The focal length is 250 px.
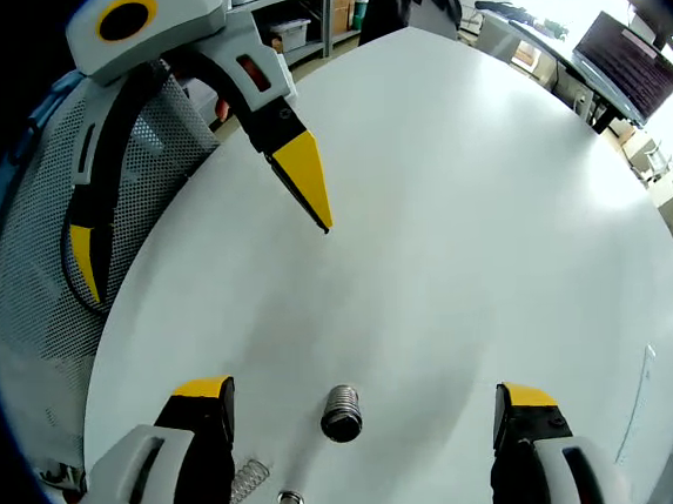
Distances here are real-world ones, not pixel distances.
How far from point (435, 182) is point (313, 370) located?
0.162 metres

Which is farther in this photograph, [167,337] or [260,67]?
[167,337]

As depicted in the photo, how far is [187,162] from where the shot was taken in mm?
205

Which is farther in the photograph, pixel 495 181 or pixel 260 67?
pixel 495 181

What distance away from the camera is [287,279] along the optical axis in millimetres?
154

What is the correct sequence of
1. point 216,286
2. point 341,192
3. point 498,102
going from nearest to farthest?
point 216,286
point 341,192
point 498,102

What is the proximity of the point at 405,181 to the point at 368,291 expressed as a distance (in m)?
0.091

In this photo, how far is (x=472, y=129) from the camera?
0.690 ft

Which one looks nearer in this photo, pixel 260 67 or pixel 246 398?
pixel 260 67

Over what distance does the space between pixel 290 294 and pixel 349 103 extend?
0.191 metres

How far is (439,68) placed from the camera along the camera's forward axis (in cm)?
26.3

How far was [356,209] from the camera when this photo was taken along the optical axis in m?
0.172

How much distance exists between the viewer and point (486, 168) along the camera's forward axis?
190 mm

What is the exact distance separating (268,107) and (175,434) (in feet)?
0.684

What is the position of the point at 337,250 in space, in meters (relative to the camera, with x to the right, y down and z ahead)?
(0.001, -0.001, 0.161)

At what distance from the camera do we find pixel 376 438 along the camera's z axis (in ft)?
0.381

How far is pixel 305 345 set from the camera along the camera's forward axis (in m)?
0.139

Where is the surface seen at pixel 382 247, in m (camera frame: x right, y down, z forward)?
(0.030, -0.003, 0.161)

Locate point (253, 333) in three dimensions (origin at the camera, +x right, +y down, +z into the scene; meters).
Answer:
(-0.052, 0.049, 0.142)

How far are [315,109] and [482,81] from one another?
0.266m

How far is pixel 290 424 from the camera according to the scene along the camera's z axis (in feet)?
0.396

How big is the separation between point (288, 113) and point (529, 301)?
0.199 metres

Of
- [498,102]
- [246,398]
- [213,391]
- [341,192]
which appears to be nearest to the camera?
[213,391]
